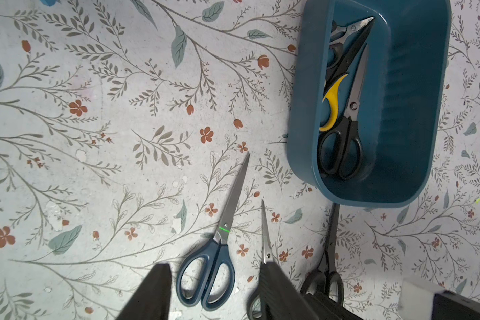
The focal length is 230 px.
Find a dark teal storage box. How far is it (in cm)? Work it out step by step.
Location: (411, 85)
Edge pixels: (296, 65), (443, 85)
Apparent span = √((443 − 296)² + (85 − 65)²) = 148 px
True span ≈ 17.0 cm
Distance = focal length × true span ÷ apparent span = 230 × 17.0 ÷ 148 = 26.4 cm
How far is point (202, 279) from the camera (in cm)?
23.7
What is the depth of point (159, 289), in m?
0.075
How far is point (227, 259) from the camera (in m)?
0.245
